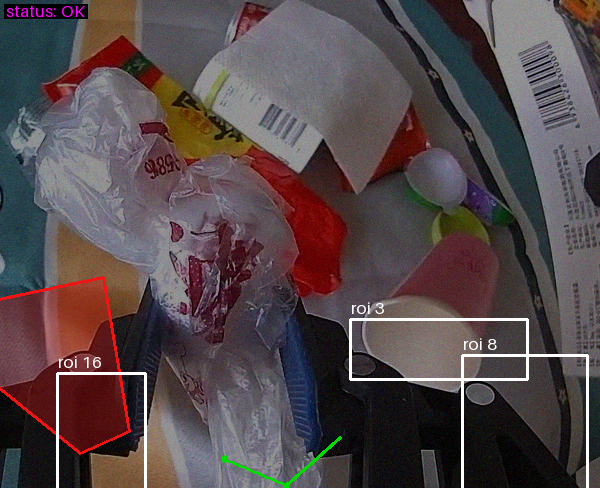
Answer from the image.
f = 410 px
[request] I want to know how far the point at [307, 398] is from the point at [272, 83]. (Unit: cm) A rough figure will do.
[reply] 22 cm
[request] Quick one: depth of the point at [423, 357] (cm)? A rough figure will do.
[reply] 19 cm
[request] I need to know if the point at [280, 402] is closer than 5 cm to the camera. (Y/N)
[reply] N
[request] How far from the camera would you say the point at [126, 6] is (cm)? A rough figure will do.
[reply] 31 cm
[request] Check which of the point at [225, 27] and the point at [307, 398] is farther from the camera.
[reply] the point at [225, 27]
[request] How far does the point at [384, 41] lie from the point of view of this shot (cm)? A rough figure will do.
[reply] 43 cm
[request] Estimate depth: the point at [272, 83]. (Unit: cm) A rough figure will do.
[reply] 25 cm
